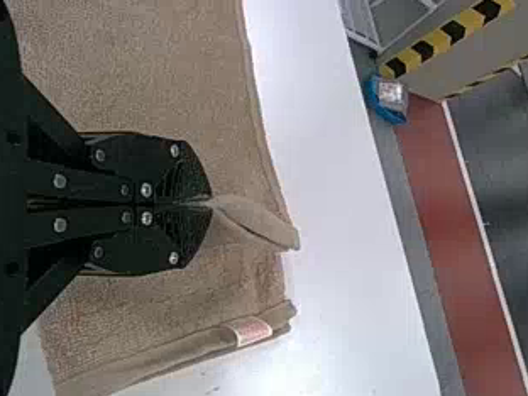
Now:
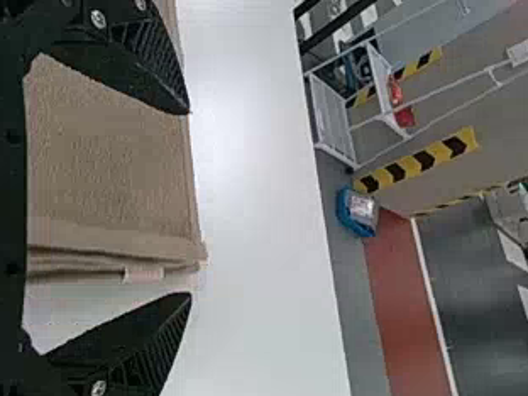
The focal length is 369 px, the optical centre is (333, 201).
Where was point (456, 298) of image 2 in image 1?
[492, 180]
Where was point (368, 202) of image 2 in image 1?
[396, 86]
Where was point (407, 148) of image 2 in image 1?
[433, 20]
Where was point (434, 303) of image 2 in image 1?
[470, 187]
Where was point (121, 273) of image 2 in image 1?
moved
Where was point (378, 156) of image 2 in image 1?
[402, 34]
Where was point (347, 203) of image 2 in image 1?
[376, 91]
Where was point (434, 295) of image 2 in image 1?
[470, 179]
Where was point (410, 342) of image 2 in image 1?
[448, 222]
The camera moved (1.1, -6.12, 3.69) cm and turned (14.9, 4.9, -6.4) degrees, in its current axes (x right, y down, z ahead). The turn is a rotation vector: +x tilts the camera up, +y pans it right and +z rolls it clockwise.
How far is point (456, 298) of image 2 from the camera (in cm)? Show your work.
In image 1: (492, 180)
Lens distortion: small
Corrected for the turn = (492, 180) rotated by (-14.9, -4.9, 6.4) degrees = (455, 292)
Shift in y = 292 − 298 = -6 px, too small to triangulate
Depth by eye ≈ 339.2 cm
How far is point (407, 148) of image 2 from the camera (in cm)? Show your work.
In image 1: (433, 20)
Lens distortion: small
Corrected for the turn = (433, 20) rotated by (-14.9, -4.9, 6.4) degrees = (406, 139)
Shift in y = 139 − 148 = -9 px, too small to triangulate
Depth by eye ≈ 219.7 cm
